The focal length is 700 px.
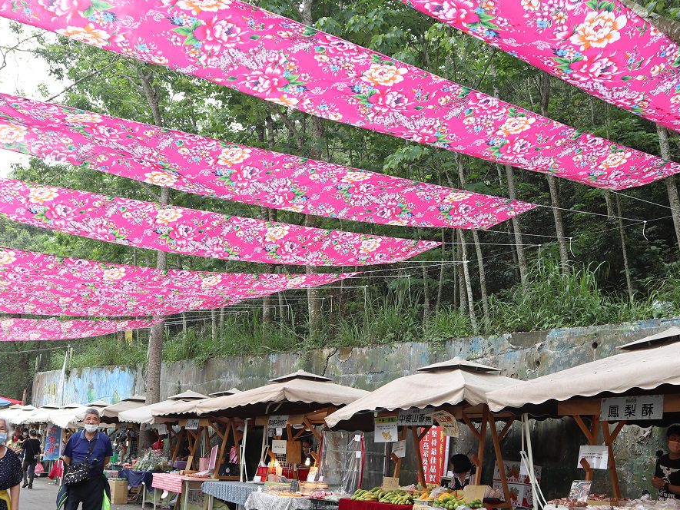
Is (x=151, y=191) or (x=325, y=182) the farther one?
(x=151, y=191)

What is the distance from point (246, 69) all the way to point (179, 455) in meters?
11.7

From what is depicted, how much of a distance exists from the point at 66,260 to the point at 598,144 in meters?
7.07

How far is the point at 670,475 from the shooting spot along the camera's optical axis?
6.29m

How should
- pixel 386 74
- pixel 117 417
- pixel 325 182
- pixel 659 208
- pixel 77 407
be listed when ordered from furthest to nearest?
pixel 77 407, pixel 117 417, pixel 659 208, pixel 325 182, pixel 386 74

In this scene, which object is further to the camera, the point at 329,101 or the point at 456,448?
the point at 456,448

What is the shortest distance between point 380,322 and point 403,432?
4.66 m

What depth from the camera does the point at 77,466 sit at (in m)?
7.65

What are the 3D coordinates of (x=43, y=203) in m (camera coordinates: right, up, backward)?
(-3.44, 0.60, -8.17)

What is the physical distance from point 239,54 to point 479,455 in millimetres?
4937

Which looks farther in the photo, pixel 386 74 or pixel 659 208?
pixel 659 208

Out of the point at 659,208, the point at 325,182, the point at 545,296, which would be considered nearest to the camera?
the point at 325,182

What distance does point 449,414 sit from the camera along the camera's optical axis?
7.80 m

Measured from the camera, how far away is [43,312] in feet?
43.0

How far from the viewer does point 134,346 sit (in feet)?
79.1

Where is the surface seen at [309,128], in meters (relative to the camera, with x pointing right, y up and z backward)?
(-0.70, 2.89, -16.07)

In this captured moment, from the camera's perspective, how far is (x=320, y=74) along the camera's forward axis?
5.55 meters

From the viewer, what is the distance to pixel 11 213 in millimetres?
8381

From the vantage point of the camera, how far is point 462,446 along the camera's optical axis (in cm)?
1004

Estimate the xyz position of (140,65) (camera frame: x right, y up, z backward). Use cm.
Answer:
(-455, 433, -1613)

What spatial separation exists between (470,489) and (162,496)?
820 cm

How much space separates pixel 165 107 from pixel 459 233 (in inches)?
404

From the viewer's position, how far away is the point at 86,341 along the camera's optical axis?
29775 mm
